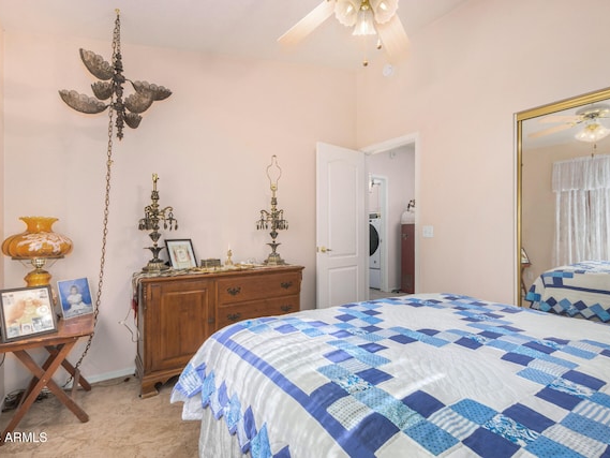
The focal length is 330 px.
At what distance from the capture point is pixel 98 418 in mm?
2118

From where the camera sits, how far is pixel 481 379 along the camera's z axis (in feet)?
2.90

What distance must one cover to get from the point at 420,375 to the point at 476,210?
6.83ft

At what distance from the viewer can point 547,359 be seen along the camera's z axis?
3.31 ft

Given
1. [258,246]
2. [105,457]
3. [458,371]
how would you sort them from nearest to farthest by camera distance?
[458,371]
[105,457]
[258,246]

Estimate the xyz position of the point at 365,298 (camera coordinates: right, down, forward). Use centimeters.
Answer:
(71, 82, 387)

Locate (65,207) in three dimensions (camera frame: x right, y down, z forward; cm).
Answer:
(-181, -16, 257)

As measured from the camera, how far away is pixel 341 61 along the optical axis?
138 inches

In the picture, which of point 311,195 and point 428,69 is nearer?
point 428,69

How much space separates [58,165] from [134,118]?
2.19 ft

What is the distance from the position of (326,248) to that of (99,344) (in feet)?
7.05

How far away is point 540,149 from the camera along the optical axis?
7.37 ft

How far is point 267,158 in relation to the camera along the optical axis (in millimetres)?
3387

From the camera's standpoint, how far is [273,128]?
343cm

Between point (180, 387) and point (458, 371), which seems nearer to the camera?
point (458, 371)

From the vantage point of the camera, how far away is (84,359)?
8.64 feet

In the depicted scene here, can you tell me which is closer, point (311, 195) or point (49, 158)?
point (49, 158)

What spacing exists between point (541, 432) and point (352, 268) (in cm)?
305

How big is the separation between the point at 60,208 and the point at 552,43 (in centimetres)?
367

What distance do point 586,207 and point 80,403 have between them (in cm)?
357

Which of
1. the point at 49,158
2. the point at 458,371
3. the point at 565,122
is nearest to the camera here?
the point at 458,371

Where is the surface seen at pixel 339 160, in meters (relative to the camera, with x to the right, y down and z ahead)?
(0.38, -0.74, 3.59)

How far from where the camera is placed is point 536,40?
223 centimetres
